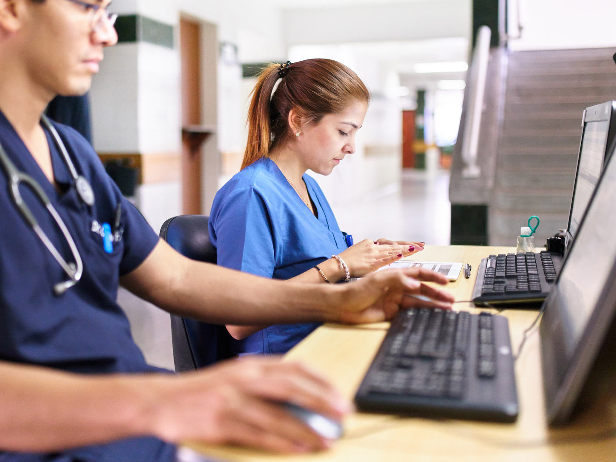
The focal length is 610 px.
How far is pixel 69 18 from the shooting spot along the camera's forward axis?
2.82ft

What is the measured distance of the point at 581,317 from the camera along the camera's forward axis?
0.74 meters

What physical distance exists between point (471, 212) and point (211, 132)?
372 cm

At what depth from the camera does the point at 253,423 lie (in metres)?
0.56

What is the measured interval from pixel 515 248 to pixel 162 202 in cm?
453

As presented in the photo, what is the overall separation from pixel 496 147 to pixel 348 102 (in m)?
3.31

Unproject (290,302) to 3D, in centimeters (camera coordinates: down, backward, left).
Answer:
(13, -108, 3)

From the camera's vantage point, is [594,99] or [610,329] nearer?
[610,329]

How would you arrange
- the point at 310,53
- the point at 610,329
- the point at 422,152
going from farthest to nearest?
1. the point at 422,152
2. the point at 310,53
3. the point at 610,329

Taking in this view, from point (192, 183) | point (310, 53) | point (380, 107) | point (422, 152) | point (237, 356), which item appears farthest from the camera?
point (422, 152)

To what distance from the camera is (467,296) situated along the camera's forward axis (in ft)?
4.30

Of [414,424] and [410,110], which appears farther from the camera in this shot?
[410,110]

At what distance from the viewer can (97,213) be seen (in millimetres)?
1015

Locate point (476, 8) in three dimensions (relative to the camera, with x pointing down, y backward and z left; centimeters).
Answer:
(-211, -582, -159)

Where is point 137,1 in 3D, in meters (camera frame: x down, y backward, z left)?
(-2.07, -5.47, 1.54)

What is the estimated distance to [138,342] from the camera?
3.09 metres

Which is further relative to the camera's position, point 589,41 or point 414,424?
point 589,41

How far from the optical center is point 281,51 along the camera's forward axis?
28.9ft

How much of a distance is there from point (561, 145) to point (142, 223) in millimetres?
4364

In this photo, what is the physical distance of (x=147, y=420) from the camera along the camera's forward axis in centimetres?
57

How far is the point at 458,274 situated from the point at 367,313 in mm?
554

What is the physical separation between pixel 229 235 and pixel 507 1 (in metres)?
5.31

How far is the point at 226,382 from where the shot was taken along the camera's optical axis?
568 mm
